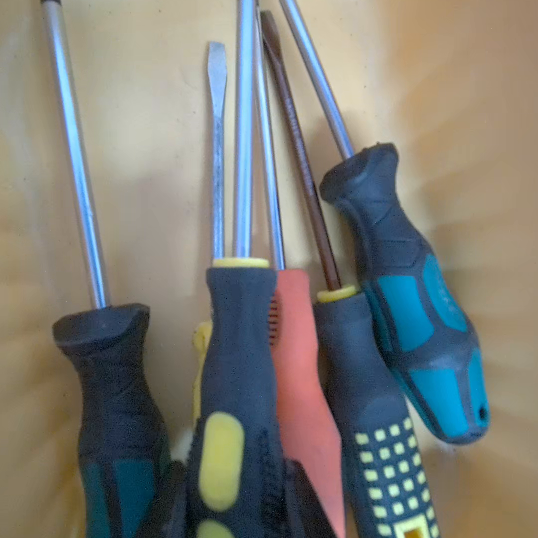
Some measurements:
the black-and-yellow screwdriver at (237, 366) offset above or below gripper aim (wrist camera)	1.1 inches up
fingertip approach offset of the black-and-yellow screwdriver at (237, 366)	0.2 inches
